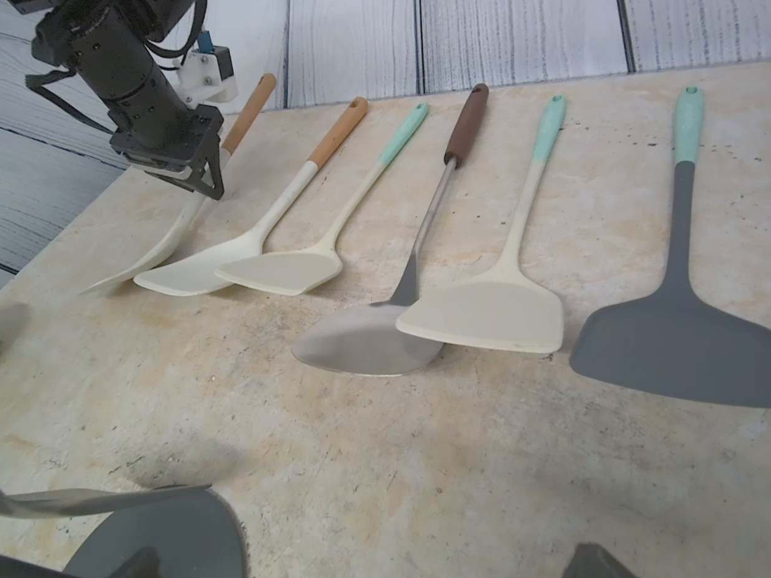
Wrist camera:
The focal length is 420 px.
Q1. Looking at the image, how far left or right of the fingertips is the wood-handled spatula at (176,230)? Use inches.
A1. From here, 8.6 in left.

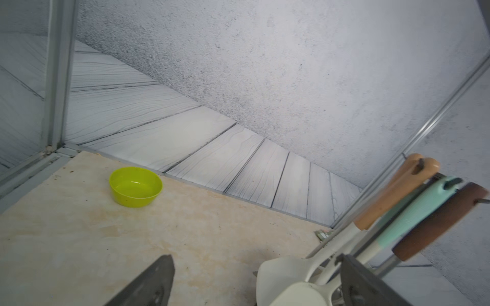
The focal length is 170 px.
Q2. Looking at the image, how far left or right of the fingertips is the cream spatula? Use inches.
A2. From here, 2.3 in right.

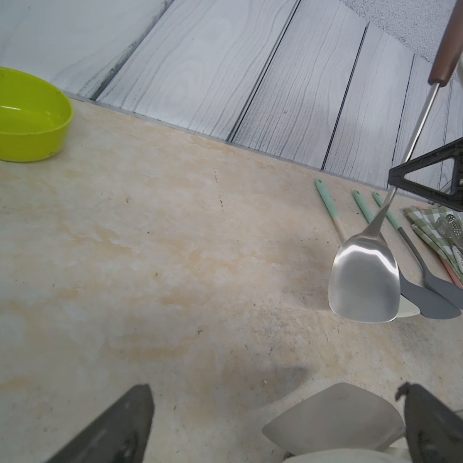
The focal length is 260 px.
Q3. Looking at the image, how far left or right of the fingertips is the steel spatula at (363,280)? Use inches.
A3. From here, 4.0 in right.

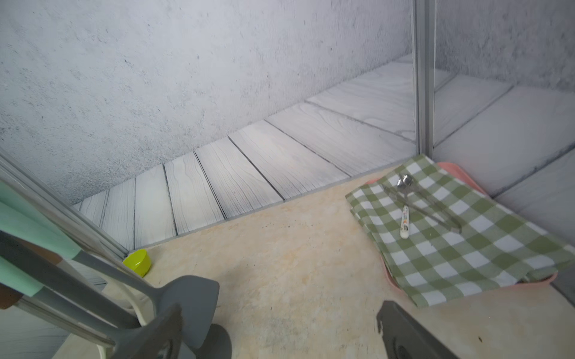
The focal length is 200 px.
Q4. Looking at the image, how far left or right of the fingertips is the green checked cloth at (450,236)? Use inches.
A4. From here, 11.5 in right.

